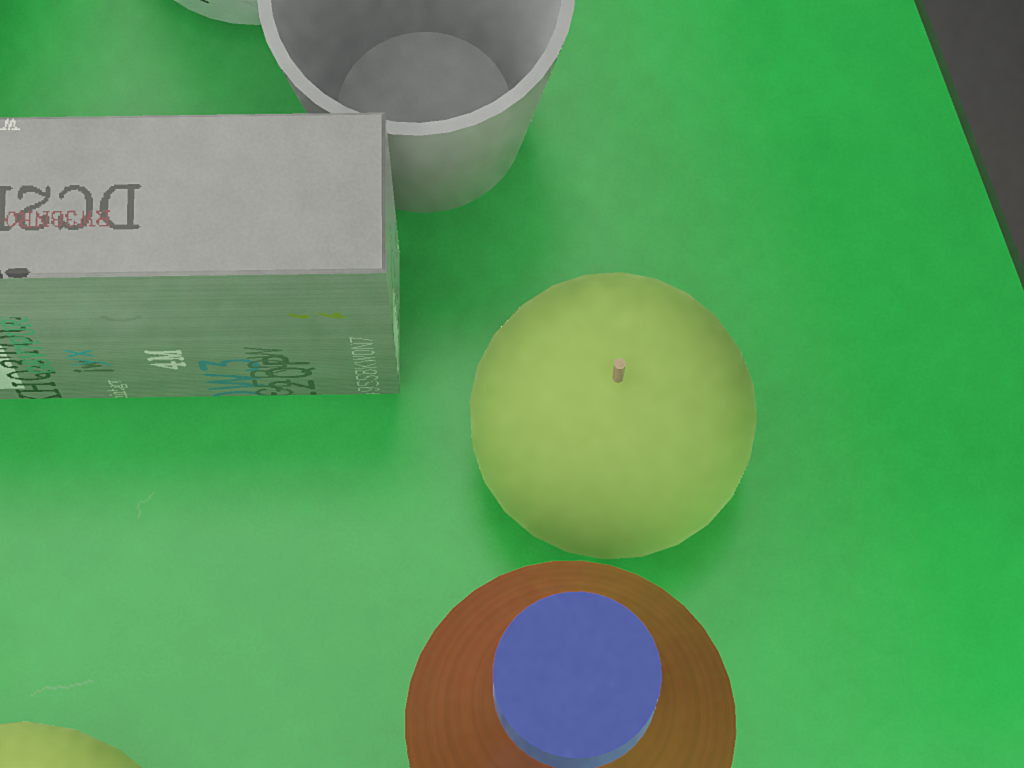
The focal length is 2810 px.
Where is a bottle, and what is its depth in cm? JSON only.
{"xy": [570, 677], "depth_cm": 49.9}
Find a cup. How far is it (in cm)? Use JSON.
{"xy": [425, 80], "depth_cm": 70.1}
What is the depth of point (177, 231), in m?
0.597
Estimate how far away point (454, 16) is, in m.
0.696
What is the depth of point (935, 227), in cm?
69.4
